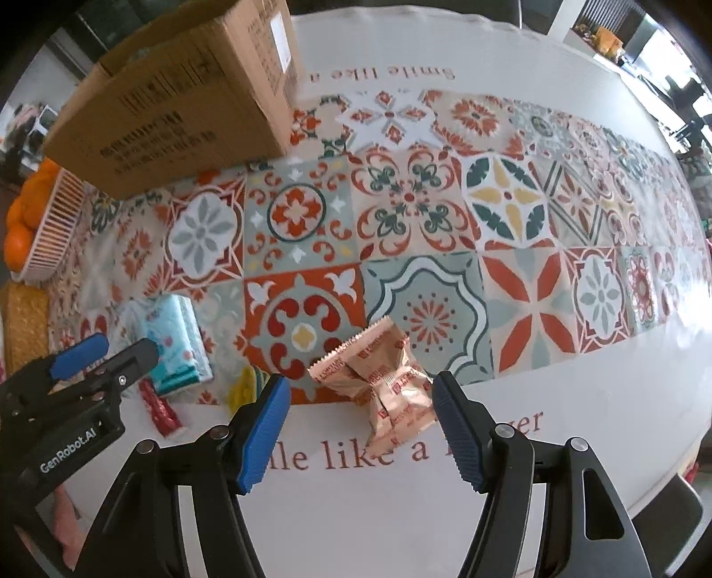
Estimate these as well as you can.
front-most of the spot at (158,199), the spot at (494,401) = spot at (494,401)
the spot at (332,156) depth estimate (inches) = 8.3
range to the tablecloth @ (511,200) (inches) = 7.9
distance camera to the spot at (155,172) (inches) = 7.4
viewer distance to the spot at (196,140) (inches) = 6.4
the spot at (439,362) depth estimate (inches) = 7.4
